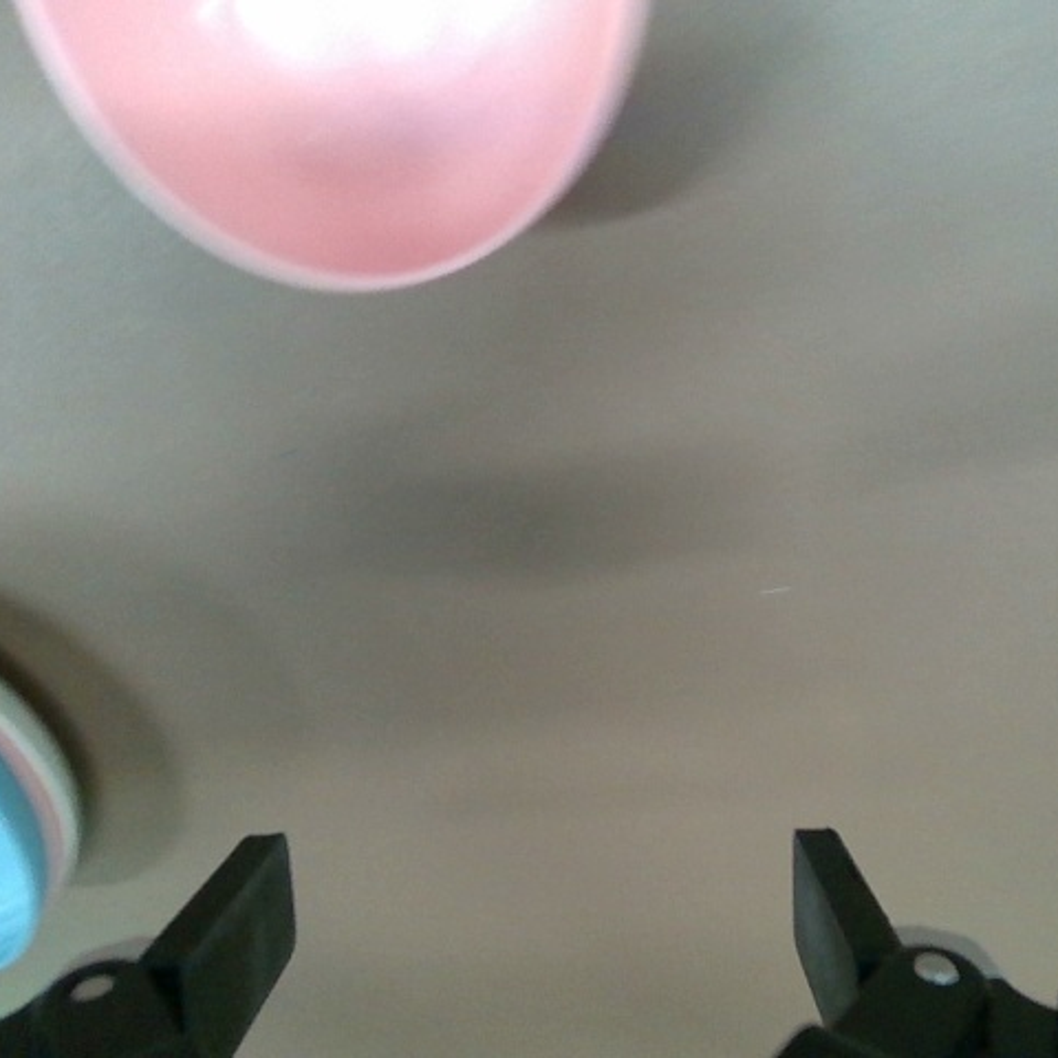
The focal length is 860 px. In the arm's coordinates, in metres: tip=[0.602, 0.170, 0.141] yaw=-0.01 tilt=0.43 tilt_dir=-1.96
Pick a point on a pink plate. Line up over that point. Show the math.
Pink plate: pixel (344, 144)
Where the gripper would land: (636, 498)
Error right in the picture ~ -0.081 m
Error up in the picture ~ 0.112 m
Picture right, in the arm's axes = (cos(yaw), sin(yaw)) = (cos(-0.01), sin(-0.01)) = (1.000, -0.010)
Picture up, in the arm's axes = (-sin(yaw), cos(yaw)) = (0.010, 1.000)
Move = error right * picture right + error up * picture up = -0.081 * (1.000, -0.010) + 0.112 * (0.010, 1.000) = (-0.080, 0.113) m
New position = tip + move = (0.602, 0.170) + (-0.080, 0.113) = (0.522, 0.283) m
Distance to move = sqrt((-0.080)**2 + 0.113**2) = 0.138 m
Lined up to begin with (within 0.02 m)? 0.138 >= 0.02, so no
